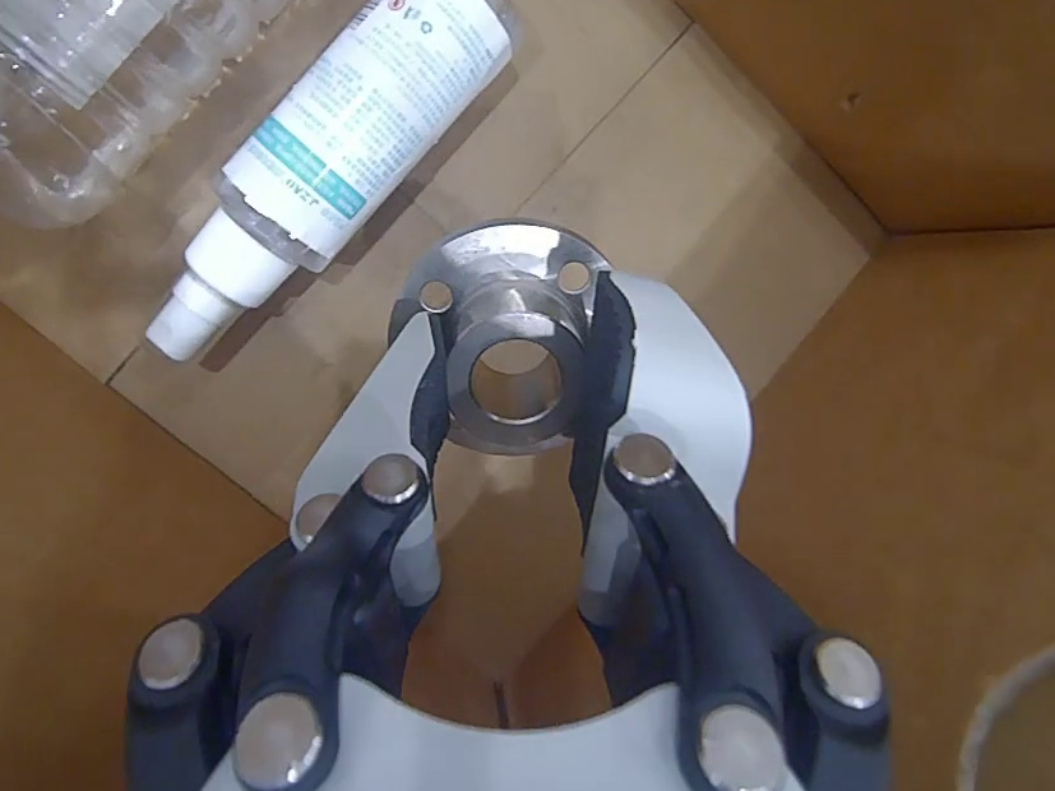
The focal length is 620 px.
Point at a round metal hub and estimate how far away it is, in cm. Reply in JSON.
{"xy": [521, 282], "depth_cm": 12.1}
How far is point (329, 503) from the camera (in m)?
0.085
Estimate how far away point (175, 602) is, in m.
0.143
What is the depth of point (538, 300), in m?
0.116
